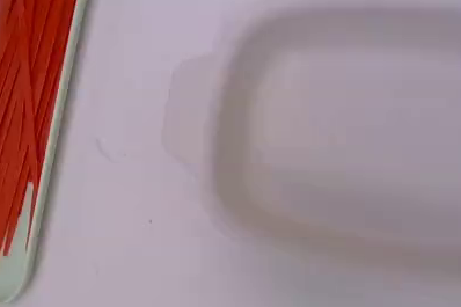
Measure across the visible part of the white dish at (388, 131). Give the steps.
Real span ~ 14.8 cm
Edge pixels: (380, 8), (380, 262)
Span in pixels = 262 - 8 = 254 px
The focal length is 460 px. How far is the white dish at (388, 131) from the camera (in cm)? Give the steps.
Depth = focal length * real span / span in pixels = 460 * 14.8 / 254 = 26.8 cm
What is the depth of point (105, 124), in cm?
31.3
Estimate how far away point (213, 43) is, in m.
0.293
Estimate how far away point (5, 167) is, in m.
0.330
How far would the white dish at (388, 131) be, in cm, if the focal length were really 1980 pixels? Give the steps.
Depth = focal length * real span / span in pixels = 1980 * 14.8 / 254 = 115.4 cm
